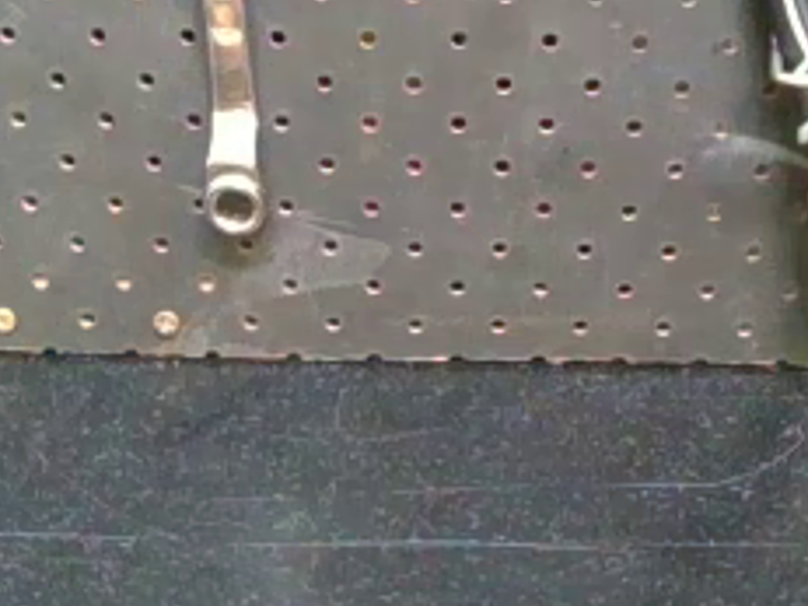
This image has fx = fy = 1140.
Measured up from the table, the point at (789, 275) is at 31 mm.
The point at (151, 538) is 0 mm above the table.
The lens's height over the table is 231 mm.
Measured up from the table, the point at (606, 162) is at 68 mm.
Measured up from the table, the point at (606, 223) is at 48 mm.
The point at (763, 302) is 22 mm above the table.
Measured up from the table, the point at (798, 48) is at 113 mm.
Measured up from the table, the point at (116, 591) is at 0 mm.
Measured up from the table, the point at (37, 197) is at 54 mm.
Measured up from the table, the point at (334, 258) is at 35 mm.
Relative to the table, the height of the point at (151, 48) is 100 mm.
